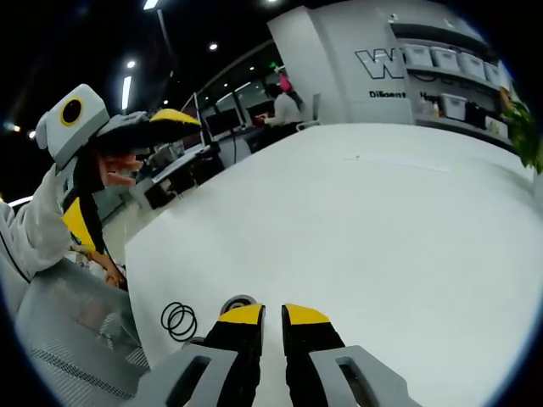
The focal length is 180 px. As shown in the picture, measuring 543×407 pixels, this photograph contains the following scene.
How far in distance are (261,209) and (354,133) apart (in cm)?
58.4

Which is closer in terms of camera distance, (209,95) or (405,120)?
(405,120)

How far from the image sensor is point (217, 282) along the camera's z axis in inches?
8.55

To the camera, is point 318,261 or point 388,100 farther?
point 388,100

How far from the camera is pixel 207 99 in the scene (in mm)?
3789

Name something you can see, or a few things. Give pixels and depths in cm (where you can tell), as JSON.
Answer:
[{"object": "wheel", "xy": [239, 302], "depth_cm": 16.2}, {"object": "rings", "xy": [179, 320]}]

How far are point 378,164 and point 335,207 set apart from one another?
203mm

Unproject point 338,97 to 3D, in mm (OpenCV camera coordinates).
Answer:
(822, -1503, 1801)

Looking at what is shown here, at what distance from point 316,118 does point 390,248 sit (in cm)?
231.1

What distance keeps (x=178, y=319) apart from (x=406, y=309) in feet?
0.839

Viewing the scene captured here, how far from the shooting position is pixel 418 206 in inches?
8.41

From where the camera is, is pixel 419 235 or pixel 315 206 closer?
pixel 419 235

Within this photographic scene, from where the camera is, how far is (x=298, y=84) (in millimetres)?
1957

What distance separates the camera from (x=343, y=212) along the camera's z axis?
261mm

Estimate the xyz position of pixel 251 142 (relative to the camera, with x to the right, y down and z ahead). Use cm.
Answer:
(-27.0, -89.4, 203.4)

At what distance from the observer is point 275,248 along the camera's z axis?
0.242 meters

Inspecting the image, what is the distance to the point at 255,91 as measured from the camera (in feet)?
10.684

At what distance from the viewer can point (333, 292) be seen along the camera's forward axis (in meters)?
0.162
